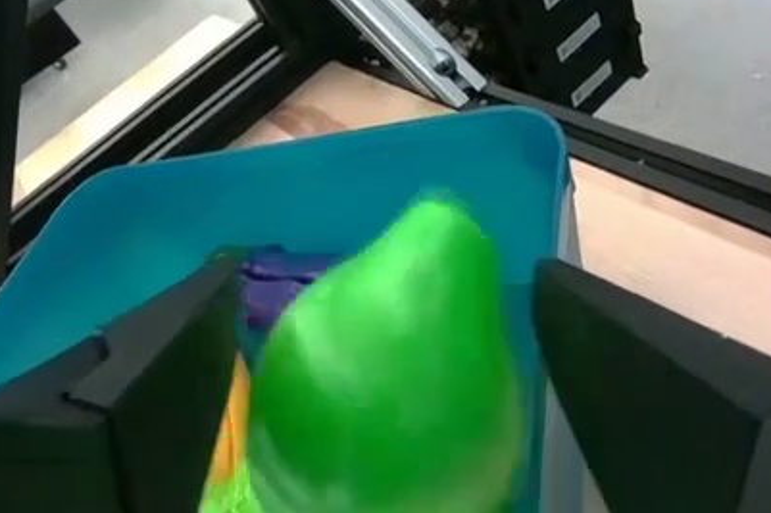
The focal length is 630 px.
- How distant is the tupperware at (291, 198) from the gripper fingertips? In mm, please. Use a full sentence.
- The separation between the fingertips and the tupperware at (291, 198) measures 125 millimeters.
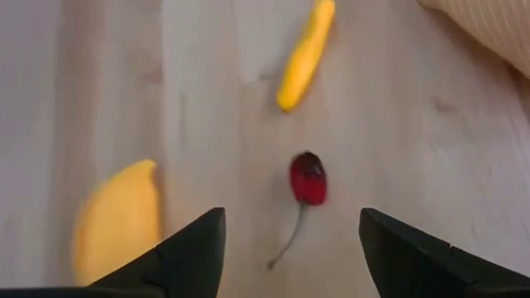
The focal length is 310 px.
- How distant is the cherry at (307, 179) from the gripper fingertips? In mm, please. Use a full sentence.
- The separation between the fingertips and the cherry at (307, 179) measures 29 millimeters.
